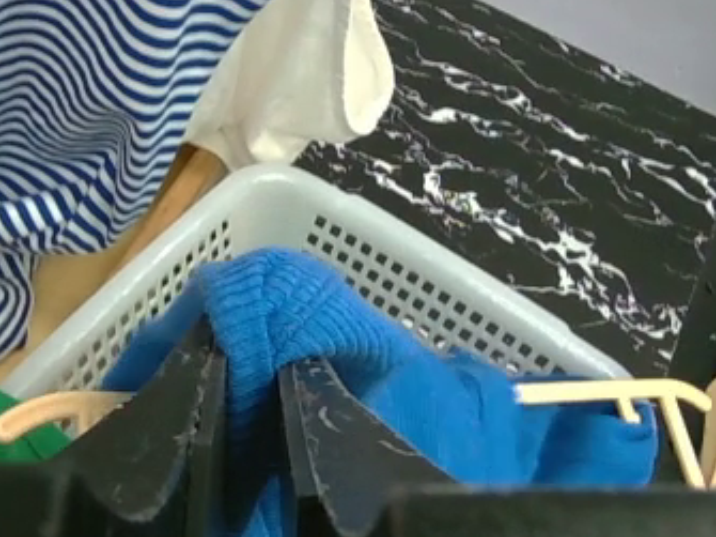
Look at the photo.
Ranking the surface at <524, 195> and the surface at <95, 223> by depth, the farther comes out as the surface at <524, 195>.
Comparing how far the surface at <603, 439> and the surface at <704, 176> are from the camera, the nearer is the surface at <603, 439>.
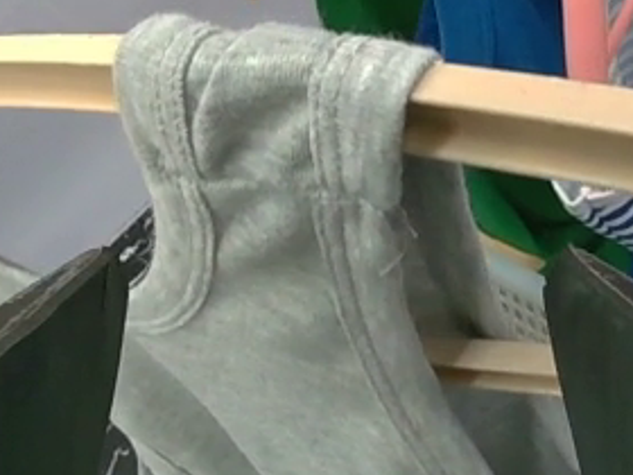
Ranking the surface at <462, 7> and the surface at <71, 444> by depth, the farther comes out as the surface at <462, 7>.
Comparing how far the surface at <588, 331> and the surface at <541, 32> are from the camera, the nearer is the surface at <588, 331>.
